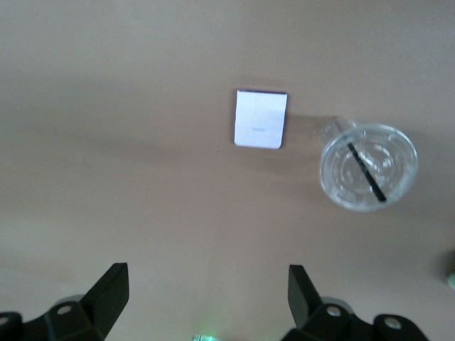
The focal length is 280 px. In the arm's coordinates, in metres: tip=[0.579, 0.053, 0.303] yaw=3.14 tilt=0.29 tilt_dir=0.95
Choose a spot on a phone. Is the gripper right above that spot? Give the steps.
Phone: at (261, 119)
Spot straight below the gripper: (252, 144)
Error right in the picture ~ 0.013 m
Error up in the picture ~ 0.040 m
Picture right, in the arm's axes = (cos(yaw), sin(yaw)) = (cos(3.14), sin(3.14)) = (-1.000, 0.002)
Picture up, in the arm's axes = (-sin(yaw), cos(yaw)) = (-0.002, -1.000)
Move = error right * picture right + error up * picture up = 0.013 * (-1.000, 0.002) + 0.040 * (-0.002, -1.000) = (-0.013, -0.040) m
Target = tip + move = (0.579, 0.053) + (-0.013, -0.040) = (0.566, 0.013) m
Length of the move = sqrt((-0.013)**2 + (-0.040)**2) = 0.042 m
Lined up (within 0.02 m)? 0.042 >= 0.02, so no
